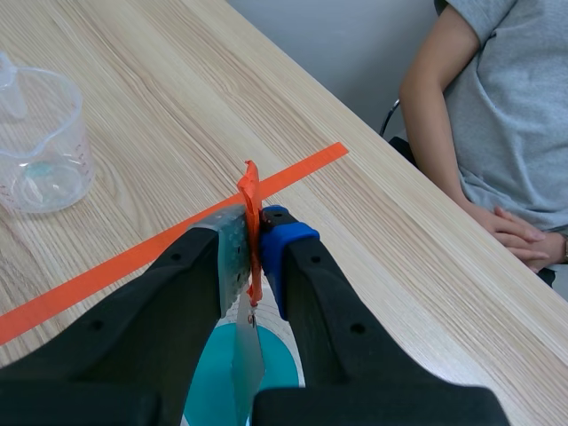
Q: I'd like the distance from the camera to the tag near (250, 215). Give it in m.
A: About 0.122 m from the camera.
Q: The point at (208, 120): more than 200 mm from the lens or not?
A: yes
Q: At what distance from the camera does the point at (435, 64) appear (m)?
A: Somewhere near 0.657 m.
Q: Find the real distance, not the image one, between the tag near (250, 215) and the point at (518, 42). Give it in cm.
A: It comes to 67.1 cm.
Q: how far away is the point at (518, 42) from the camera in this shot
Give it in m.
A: Its depth is about 0.577 m.
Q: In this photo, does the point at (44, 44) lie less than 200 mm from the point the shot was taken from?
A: no
